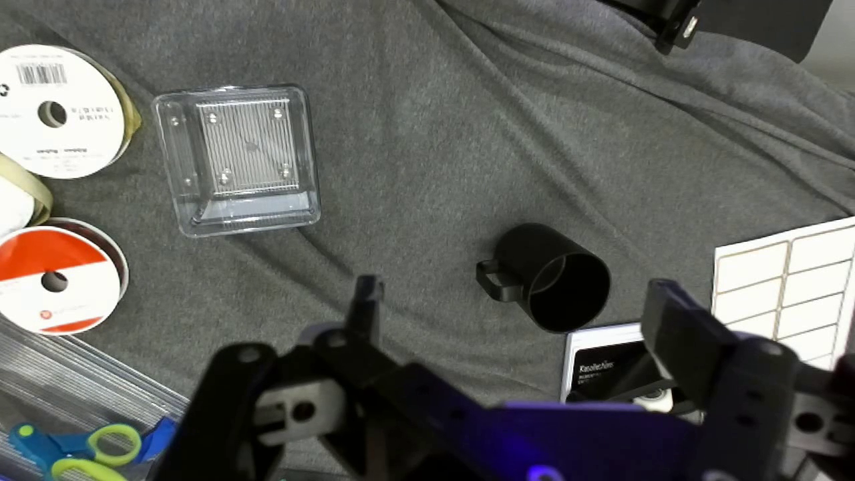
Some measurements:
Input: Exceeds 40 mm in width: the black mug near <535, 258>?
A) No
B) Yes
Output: B
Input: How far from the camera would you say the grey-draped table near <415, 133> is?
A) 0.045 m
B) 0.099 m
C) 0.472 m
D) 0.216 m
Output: C
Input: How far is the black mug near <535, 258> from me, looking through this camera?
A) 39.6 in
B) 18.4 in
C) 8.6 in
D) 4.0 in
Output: B
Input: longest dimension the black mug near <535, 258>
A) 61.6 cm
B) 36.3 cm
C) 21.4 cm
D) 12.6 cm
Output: D
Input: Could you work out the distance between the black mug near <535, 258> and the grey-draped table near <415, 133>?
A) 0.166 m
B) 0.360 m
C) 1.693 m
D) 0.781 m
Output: A
